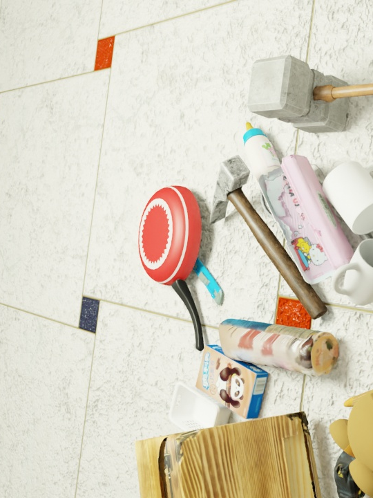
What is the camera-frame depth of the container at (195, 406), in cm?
120.7
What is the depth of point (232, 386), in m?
1.16
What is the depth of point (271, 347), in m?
1.04
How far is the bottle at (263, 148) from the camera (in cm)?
116.2
